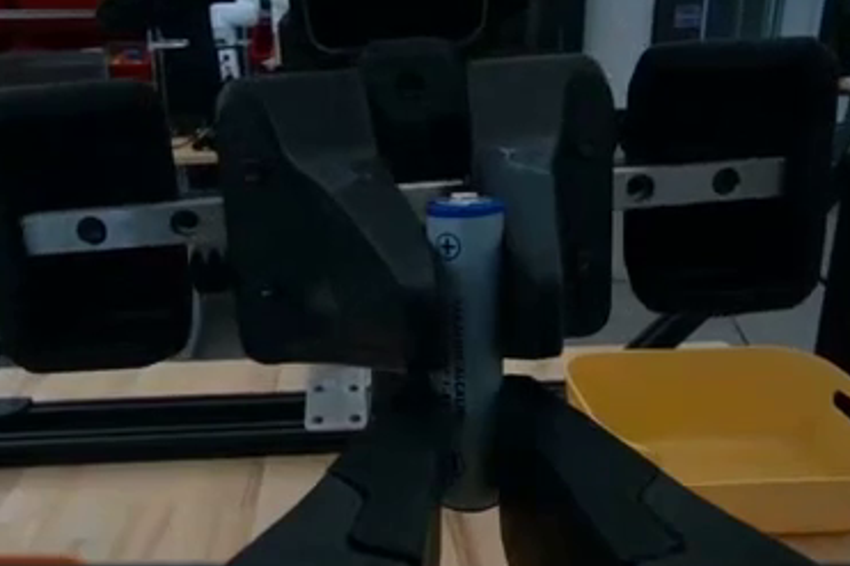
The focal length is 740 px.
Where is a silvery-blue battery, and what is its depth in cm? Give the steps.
Location: (463, 216)
Endpoints: (465, 193), (465, 509)
Span in pixels = 509 - 193 = 316 px
Physical span ≈ 4.1 cm
Depth = focal length · physical span / span in pixels = 740 · 4.1 / 316 = 9.6 cm
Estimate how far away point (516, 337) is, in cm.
9.7
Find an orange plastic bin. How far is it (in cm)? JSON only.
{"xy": [752, 420], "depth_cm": 58.3}
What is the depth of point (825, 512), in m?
0.477
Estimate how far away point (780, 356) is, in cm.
56.8
